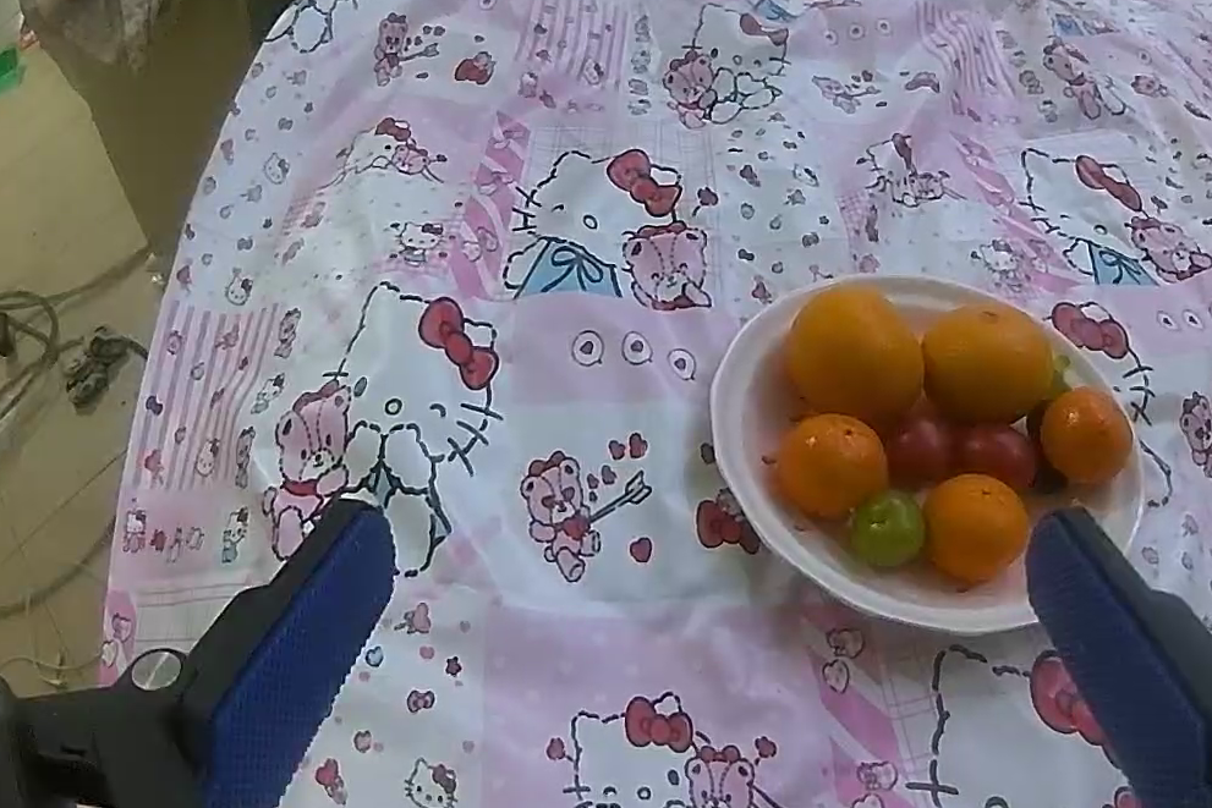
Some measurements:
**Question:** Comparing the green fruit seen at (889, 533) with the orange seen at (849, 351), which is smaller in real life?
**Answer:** green fruit

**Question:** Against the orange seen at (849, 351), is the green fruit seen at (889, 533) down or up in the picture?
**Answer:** down

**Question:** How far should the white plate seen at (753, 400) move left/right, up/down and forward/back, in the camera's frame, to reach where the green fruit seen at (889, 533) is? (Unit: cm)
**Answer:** right by 4.8, down by 4.4, back by 5.8

